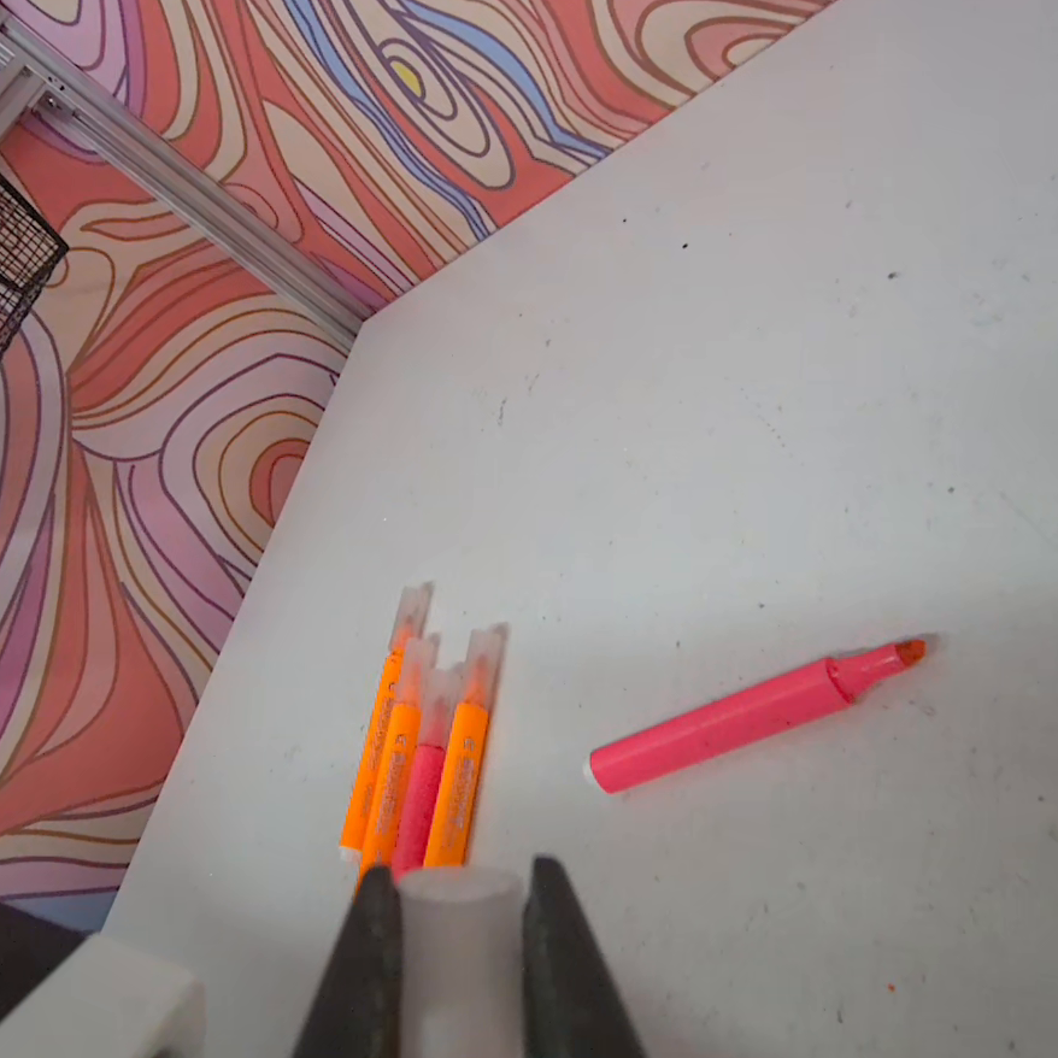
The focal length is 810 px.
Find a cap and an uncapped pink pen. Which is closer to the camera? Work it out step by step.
Cap: at (460, 987), depth: about 8.0 cm
Uncapped pink pen: at (757, 713), depth: about 25.7 cm
Compare the depths: 8.0 < 25.7
Closer to the camera: cap
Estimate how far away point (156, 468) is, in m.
0.746
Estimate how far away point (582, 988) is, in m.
0.072
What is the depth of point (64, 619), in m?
0.676
